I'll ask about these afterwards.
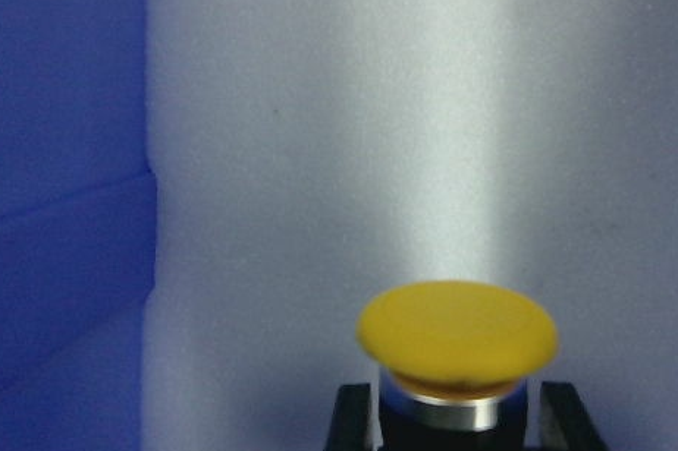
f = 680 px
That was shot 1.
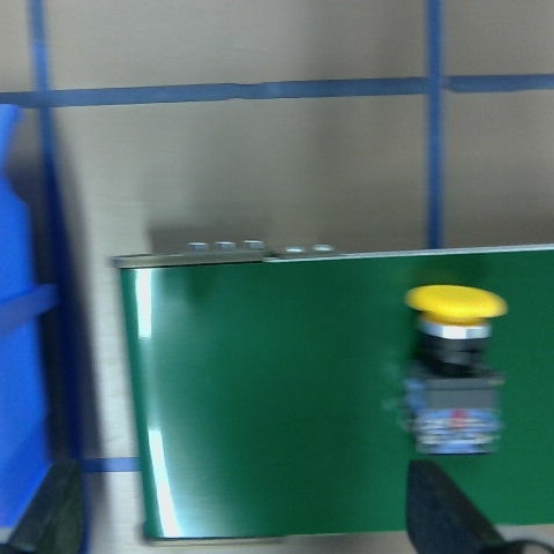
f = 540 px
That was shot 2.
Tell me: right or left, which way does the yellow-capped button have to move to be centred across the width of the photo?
Left
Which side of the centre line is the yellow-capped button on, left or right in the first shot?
Right
